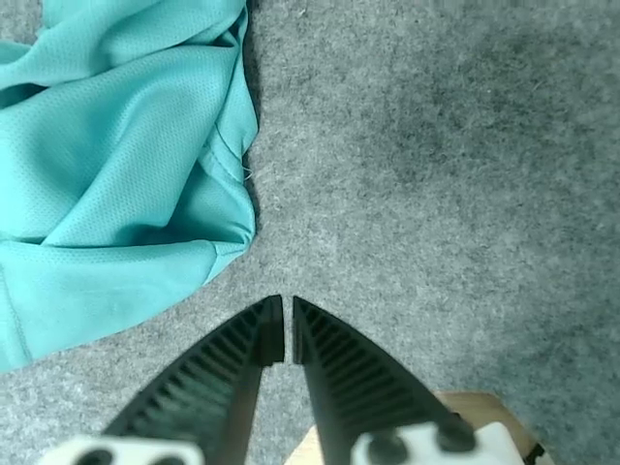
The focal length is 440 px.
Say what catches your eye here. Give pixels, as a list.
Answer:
- teal shirt (108, 165)

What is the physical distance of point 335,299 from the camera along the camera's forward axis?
0.231 meters

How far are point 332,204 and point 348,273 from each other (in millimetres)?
37

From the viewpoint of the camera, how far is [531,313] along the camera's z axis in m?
0.227

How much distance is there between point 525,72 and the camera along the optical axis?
194 mm

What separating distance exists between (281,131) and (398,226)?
7.4cm

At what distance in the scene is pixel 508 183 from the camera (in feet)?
0.684

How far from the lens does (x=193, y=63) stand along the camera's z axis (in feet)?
0.619

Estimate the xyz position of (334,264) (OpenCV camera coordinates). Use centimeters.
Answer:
(1.7, 1.9, 22.5)

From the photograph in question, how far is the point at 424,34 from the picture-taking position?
7.47 inches

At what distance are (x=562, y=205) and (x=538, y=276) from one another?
37mm

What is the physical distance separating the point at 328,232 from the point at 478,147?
0.080 metres

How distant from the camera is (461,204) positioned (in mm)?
212

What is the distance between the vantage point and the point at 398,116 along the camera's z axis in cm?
20.2

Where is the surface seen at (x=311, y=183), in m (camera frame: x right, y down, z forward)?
(0.005, -0.022, 0.213)
